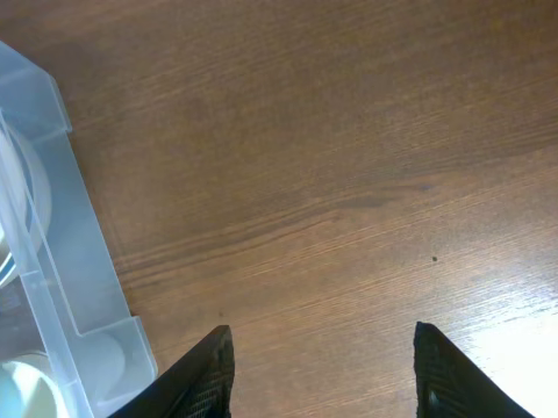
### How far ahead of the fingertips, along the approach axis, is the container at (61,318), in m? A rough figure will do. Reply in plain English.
Along the tool axis, the container at (61,318) sits beyond the tool tip by 0.13 meters.

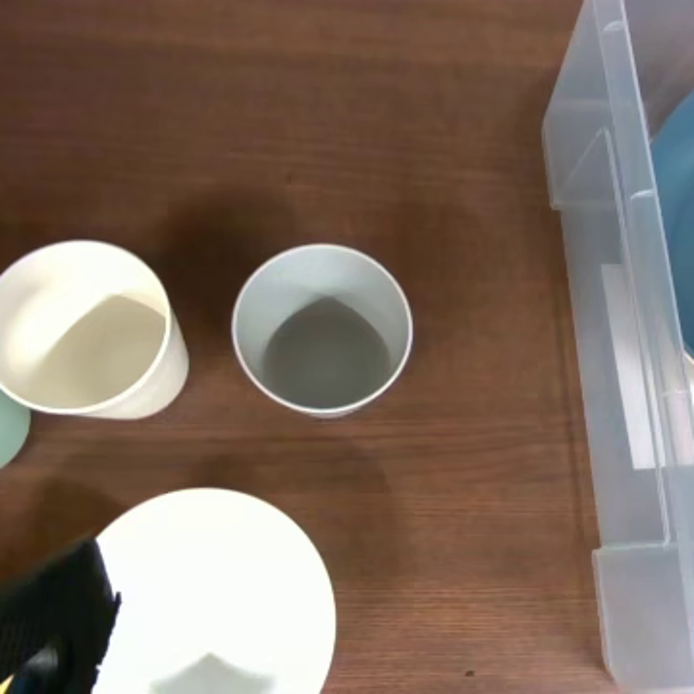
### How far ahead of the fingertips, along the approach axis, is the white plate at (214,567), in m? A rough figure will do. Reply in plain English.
Along the tool axis, the white plate at (214,567) sits beyond the tool tip by 0.16 meters.

